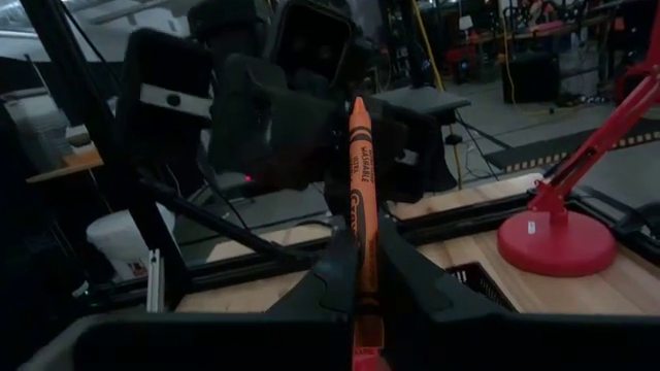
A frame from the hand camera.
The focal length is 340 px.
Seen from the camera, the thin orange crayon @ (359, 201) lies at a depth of 4 inches.
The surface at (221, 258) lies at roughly 28 inches from the camera.
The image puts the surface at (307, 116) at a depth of 5 inches.
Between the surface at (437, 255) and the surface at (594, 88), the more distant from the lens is the surface at (594, 88).
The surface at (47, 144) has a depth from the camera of 77 inches.
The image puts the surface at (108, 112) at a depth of 21 inches.
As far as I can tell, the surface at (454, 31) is 197 inches from the camera.
